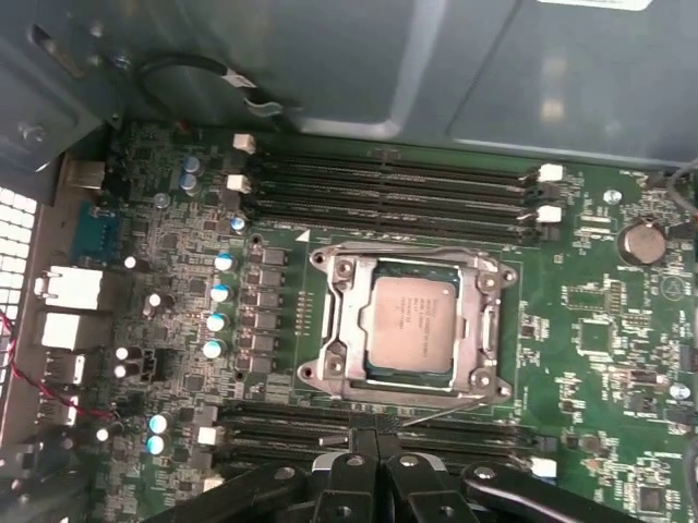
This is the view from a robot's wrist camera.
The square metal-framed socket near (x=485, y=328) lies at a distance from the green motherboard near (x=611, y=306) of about 68 millimetres.
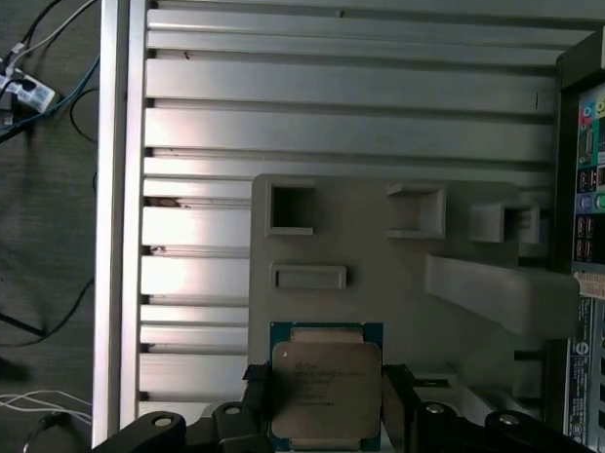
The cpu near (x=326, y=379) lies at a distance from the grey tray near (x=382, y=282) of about 175 millimetres.
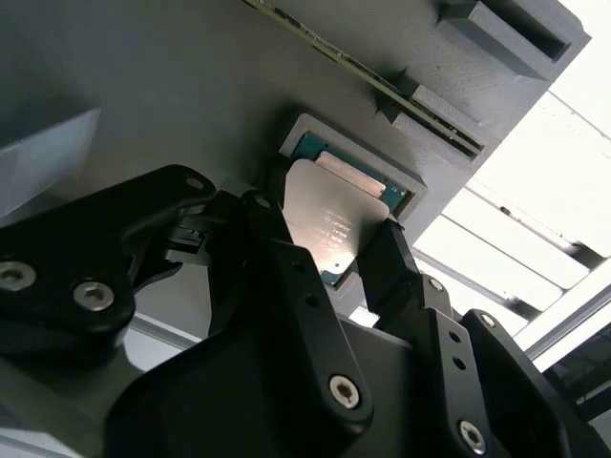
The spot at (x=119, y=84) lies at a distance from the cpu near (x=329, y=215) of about 93 millimetres.
